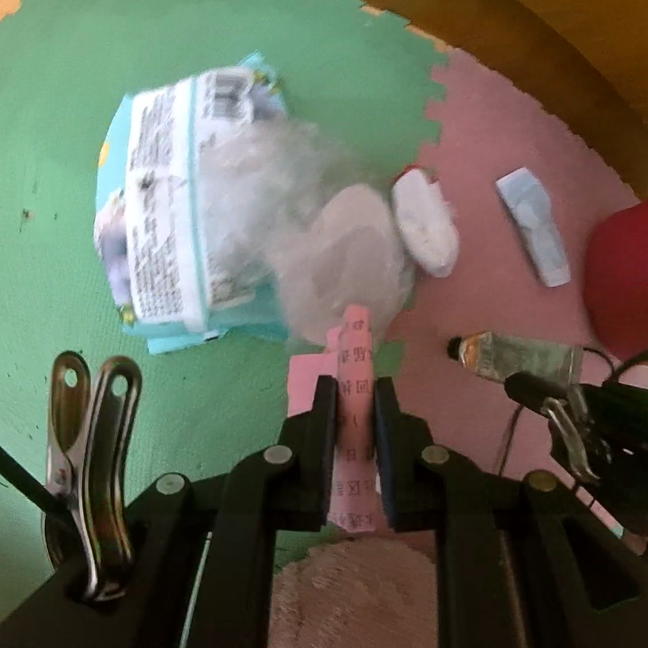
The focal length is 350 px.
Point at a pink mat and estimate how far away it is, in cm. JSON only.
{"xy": [489, 147], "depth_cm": 33.2}
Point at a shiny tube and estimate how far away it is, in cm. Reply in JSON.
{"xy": [512, 357], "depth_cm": 20.5}
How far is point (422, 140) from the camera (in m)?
0.303
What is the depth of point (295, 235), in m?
0.202
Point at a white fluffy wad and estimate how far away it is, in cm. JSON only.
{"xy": [424, 226], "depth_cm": 25.0}
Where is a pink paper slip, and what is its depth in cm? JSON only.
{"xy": [356, 363], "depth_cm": 11.9}
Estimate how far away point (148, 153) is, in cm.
16.8
